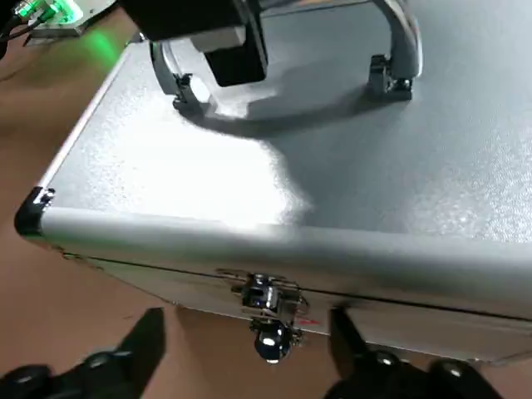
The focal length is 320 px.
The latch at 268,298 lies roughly 3.3 cm from the fingertips.
